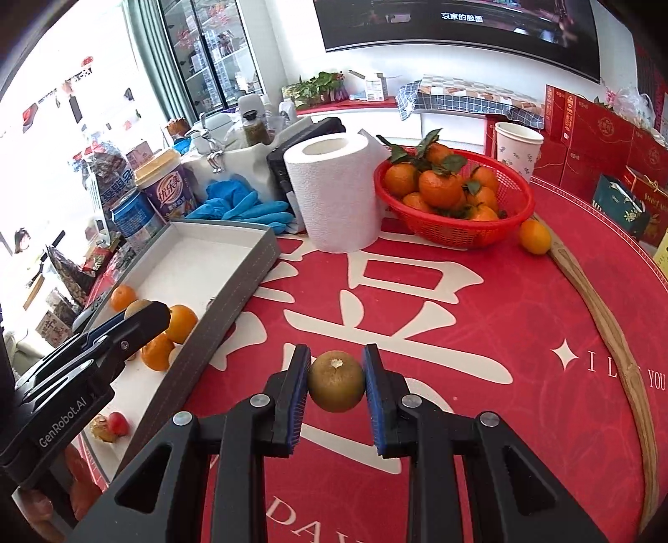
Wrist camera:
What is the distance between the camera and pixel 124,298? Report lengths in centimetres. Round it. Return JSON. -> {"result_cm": 24}
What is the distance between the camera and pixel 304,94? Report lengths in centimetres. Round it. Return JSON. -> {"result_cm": 144}
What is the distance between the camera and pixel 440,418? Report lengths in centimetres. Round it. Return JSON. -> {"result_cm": 7}
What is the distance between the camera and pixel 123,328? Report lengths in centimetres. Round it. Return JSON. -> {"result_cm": 10}
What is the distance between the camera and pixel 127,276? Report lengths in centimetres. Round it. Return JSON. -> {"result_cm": 27}
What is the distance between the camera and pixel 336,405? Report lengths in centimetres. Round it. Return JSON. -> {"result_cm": 10}
